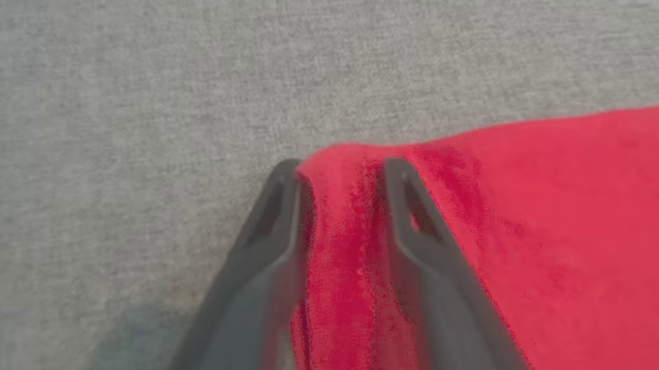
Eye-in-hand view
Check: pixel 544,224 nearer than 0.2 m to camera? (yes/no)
yes
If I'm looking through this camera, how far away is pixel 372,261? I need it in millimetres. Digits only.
100
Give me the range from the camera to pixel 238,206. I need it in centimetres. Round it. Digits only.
11
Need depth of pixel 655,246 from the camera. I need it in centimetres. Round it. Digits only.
11
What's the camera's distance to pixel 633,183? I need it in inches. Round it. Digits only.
4
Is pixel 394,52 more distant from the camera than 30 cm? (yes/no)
no
